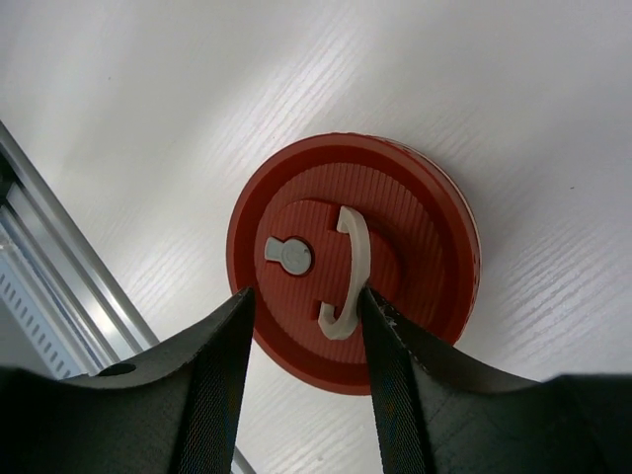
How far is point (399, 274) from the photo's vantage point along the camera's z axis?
0.158 m

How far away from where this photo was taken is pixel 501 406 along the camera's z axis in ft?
0.145

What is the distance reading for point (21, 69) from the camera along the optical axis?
0.327 meters

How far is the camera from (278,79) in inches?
9.12

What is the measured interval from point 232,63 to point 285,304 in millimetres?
159

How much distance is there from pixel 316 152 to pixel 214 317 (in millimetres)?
86

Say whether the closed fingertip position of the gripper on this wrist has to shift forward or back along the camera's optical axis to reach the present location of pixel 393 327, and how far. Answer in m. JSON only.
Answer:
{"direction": "back", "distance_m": 0.048}

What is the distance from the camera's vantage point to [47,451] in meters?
0.037

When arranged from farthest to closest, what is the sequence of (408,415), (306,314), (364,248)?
(306,314)
(364,248)
(408,415)

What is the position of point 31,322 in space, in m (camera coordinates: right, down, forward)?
(-0.279, 0.081, 0.375)

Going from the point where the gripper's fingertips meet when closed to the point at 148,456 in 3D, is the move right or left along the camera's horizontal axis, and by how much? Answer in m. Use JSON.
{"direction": "left", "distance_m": 0.022}

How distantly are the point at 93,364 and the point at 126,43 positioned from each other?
0.887ft

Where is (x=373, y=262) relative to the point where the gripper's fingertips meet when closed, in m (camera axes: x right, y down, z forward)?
(0.028, -0.011, 0.012)

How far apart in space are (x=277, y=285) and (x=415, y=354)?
0.347 ft

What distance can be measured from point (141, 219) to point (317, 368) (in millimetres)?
193

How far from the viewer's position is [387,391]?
9.6cm

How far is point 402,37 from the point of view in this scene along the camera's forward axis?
20.0 centimetres

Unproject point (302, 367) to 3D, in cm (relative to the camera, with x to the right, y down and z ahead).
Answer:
(-0.6, 6.0, 18.2)

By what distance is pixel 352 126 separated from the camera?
21.8 centimetres

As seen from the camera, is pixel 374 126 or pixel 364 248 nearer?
pixel 364 248

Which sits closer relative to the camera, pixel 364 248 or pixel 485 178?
pixel 364 248

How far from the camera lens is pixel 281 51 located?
0.748 feet

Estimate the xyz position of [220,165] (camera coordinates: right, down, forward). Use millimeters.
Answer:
(-64, -50, 259)

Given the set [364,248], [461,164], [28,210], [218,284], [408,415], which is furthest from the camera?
[28,210]

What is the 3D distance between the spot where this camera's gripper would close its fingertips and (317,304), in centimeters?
2.7

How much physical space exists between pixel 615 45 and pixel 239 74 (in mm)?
195

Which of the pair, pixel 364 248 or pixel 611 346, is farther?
pixel 611 346
